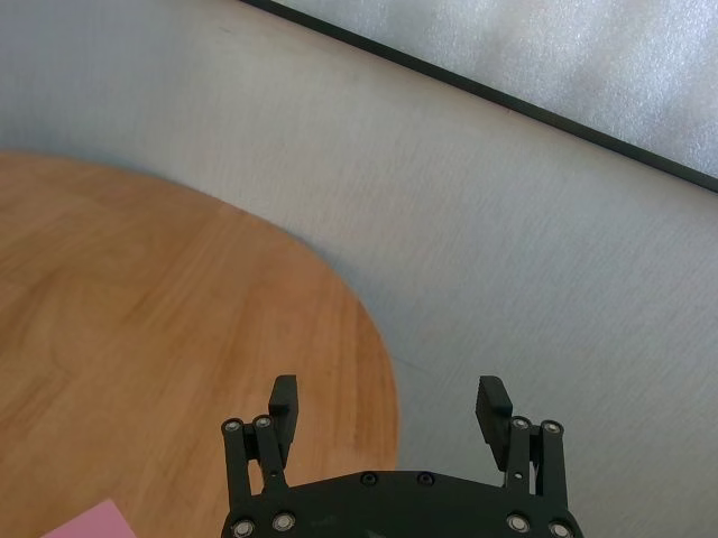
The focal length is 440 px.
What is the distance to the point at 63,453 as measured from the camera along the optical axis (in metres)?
0.249

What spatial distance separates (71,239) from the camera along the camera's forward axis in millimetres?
418

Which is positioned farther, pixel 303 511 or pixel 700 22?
pixel 700 22

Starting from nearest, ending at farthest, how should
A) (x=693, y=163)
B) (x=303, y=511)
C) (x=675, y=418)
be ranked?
(x=303, y=511)
(x=693, y=163)
(x=675, y=418)

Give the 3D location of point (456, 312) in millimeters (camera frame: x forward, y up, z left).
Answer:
(576, -53, -126)

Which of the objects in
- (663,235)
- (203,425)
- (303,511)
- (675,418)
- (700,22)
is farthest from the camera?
(675,418)

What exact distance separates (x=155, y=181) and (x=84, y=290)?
0.856 feet

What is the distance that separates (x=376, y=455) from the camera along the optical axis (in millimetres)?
321

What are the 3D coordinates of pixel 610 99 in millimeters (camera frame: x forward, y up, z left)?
(421, 166, -242)

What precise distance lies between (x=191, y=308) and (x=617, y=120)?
1.445 feet

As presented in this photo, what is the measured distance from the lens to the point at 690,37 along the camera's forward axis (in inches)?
15.28

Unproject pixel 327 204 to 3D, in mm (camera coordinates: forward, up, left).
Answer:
(564, 85, 41)

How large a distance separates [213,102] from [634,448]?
2.330 feet

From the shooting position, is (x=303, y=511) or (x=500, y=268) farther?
(x=500, y=268)

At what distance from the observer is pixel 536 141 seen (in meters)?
0.471

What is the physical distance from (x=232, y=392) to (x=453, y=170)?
1.112ft

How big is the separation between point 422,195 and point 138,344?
342mm

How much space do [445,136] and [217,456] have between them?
39.1 cm

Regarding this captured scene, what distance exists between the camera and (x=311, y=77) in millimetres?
506

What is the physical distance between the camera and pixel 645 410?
56.0 centimetres

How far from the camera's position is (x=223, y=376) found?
1.106 feet

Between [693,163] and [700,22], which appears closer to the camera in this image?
[700,22]

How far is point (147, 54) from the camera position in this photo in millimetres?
544
